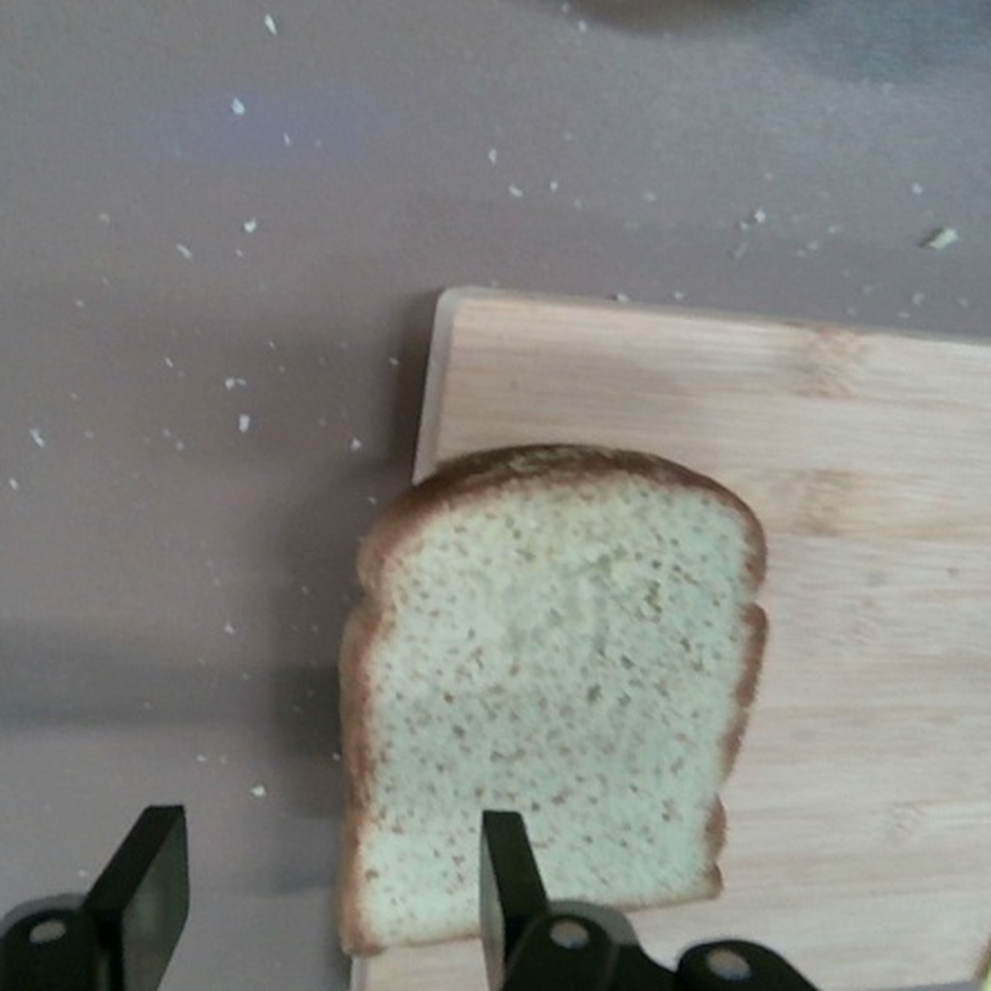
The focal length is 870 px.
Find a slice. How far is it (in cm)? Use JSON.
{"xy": [551, 658], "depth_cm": 21.3}
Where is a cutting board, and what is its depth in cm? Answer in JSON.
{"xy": [918, 475], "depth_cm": 23.2}
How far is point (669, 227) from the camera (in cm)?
20.9
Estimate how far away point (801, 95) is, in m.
0.20
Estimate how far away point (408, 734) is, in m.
0.21
